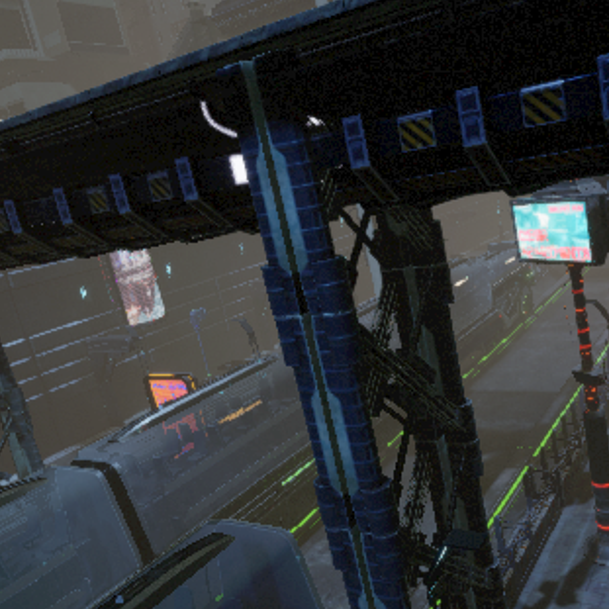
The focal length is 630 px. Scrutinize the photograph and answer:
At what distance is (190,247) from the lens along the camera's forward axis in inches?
1620

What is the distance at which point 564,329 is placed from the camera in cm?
3715

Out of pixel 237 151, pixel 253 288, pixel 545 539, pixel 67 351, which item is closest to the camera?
pixel 237 151

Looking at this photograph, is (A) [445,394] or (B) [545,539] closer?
(A) [445,394]

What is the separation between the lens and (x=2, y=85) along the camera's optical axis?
58150mm

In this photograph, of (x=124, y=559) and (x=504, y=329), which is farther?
(x=504, y=329)

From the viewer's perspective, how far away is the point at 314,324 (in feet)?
25.5

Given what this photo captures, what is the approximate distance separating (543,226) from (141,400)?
29.2 metres

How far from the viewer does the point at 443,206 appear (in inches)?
2621

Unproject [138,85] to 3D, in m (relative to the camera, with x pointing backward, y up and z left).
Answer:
(-8.02, 2.61, 1.89)

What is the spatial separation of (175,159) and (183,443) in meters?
14.1

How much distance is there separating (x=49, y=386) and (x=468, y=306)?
72.5ft

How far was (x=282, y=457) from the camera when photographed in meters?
21.9

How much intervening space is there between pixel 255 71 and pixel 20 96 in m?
53.9

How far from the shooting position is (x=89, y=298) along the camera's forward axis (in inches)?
1417

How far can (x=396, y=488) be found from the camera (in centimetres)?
833

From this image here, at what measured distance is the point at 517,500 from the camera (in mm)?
20358

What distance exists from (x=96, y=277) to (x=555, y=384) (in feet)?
81.2

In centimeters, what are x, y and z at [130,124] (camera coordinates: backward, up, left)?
(-847, 226, 209)

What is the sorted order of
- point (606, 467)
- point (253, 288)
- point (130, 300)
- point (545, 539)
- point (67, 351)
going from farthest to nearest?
point (253, 288) → point (130, 300) → point (67, 351) → point (545, 539) → point (606, 467)

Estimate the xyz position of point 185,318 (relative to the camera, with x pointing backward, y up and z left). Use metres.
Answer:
(-40.52, -0.85, 6.88)

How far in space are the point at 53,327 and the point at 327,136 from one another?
30.6 metres

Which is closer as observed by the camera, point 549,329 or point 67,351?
point 67,351
